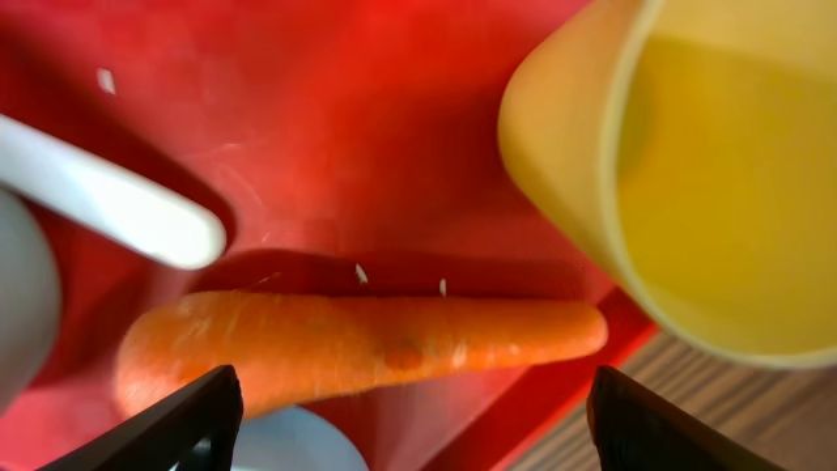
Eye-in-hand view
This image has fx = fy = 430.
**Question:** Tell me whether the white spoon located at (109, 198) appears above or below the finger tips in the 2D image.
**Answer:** The white spoon located at (109, 198) appears above the finger tips in the 2D image.

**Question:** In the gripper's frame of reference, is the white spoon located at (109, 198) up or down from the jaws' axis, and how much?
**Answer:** It's 3.1 cm up in the gripper's frame.

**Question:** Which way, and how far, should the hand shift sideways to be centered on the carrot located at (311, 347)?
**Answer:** 3.0 cm left, more or less.

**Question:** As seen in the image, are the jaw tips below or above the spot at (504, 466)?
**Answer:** In the image, the jaw tips are above the spot at (504, 466).

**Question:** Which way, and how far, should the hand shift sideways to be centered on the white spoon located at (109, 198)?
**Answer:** 8.5 cm left, more or less.

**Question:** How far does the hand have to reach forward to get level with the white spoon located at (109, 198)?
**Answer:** 3.8 cm ahead.

